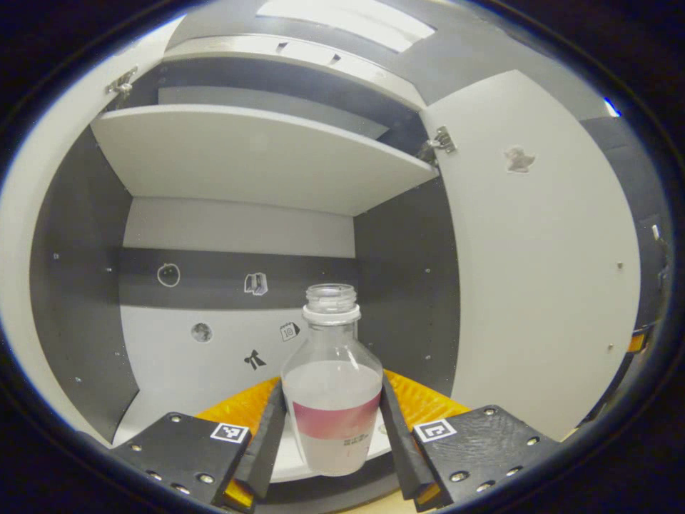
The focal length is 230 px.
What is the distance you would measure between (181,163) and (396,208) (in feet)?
1.348

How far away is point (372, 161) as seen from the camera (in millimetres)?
335

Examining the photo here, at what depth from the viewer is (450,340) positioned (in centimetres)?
31.0

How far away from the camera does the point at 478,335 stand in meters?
0.266

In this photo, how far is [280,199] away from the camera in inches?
17.56

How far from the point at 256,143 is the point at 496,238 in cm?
36.1

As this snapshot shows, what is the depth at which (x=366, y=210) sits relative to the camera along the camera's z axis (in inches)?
21.06

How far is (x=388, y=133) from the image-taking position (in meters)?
0.450

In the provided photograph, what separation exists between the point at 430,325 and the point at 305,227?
13.49 inches

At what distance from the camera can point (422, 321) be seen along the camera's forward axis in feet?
1.199

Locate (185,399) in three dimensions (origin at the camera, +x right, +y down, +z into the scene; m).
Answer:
(-0.309, 0.328, 0.288)

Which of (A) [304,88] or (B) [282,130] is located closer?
(B) [282,130]

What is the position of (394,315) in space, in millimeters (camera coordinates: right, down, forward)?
(104, 129, 427)

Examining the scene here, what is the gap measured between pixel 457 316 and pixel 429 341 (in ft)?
0.244

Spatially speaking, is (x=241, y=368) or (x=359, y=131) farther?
(x=359, y=131)

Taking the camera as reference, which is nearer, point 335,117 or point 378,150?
point 378,150

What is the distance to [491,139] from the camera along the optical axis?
0.251 meters
